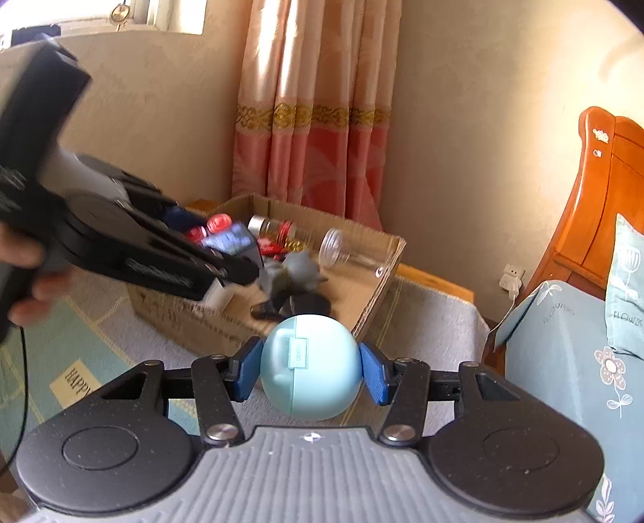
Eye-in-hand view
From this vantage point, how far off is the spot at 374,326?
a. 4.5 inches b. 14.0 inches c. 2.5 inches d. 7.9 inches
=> b. 14.0 inches
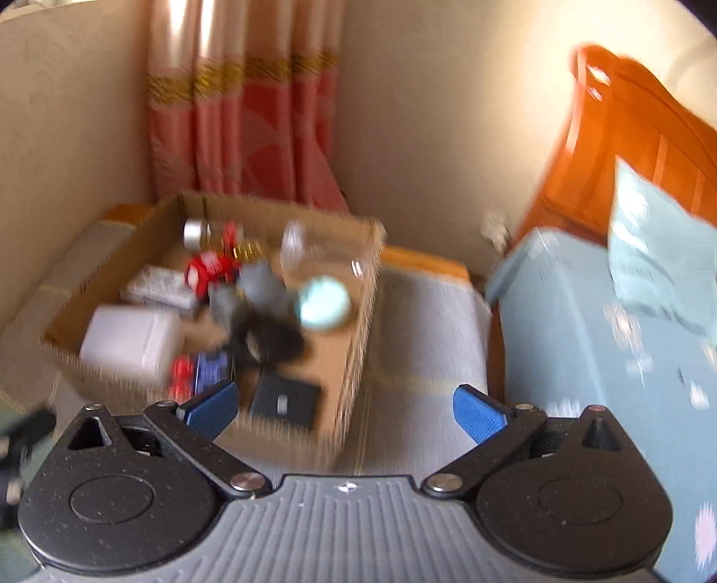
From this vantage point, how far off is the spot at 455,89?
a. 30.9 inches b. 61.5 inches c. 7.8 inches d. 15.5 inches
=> a. 30.9 inches
